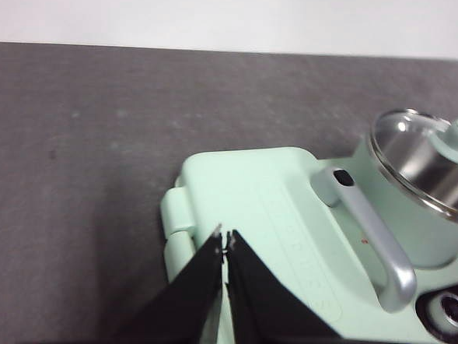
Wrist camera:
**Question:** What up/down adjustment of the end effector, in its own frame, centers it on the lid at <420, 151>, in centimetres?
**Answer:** down 6.0

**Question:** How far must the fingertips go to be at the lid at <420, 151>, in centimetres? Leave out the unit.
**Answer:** 34.2

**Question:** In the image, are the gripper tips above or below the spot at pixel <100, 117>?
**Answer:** below

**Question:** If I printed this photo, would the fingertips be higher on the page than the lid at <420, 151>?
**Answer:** no

